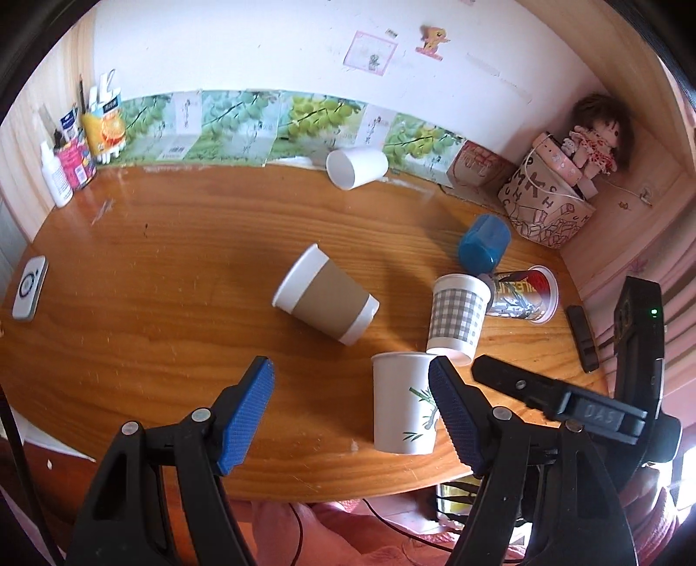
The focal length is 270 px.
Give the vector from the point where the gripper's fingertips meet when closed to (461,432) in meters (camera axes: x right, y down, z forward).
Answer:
(0.038, 0.013, -0.055)

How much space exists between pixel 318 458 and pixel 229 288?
191mm

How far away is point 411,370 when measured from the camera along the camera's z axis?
0.648 ft

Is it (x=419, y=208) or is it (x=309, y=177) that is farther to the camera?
(x=419, y=208)

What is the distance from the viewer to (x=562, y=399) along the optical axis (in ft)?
0.278

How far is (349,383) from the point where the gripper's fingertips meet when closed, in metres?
0.130

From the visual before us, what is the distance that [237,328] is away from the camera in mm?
246

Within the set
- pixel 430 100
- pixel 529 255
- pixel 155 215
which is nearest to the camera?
pixel 155 215

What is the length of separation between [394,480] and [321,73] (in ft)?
1.847

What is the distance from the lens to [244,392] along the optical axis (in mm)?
86

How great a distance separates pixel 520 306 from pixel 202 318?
37.6 cm

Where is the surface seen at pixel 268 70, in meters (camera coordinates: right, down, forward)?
(-0.134, -0.367, 0.318)

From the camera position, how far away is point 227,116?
1.251 ft

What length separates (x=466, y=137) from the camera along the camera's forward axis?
0.441 metres

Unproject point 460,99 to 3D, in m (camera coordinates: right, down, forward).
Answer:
(0.208, -0.355, 0.371)

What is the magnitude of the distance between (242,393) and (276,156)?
0.423m

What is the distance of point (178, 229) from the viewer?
0.283 metres

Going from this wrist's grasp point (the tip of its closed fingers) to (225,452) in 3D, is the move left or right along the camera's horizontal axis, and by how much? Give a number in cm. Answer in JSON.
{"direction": "left", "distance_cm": 3.6}

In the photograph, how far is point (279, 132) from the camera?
1.407 ft

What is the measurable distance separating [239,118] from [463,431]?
539 millimetres

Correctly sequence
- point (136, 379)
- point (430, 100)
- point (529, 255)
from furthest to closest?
point (529, 255)
point (430, 100)
point (136, 379)

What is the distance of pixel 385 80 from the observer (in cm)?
35.0

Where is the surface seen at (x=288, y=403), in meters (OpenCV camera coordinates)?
(-0.055, 0.101, 0.223)

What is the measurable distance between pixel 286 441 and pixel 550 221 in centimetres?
62.0

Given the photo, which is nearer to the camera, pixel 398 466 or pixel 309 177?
pixel 398 466

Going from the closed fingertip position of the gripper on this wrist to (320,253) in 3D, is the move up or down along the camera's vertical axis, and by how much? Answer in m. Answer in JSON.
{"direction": "up", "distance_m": 0.069}

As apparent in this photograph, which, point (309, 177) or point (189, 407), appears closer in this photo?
point (189, 407)
